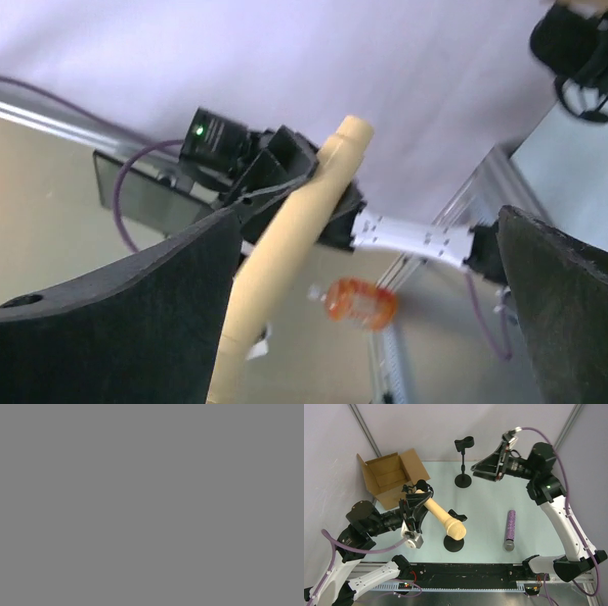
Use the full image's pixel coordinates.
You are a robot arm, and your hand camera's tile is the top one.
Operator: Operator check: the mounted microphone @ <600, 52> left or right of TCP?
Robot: Right
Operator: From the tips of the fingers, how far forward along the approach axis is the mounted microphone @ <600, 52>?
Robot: Approx. 7.4 inches
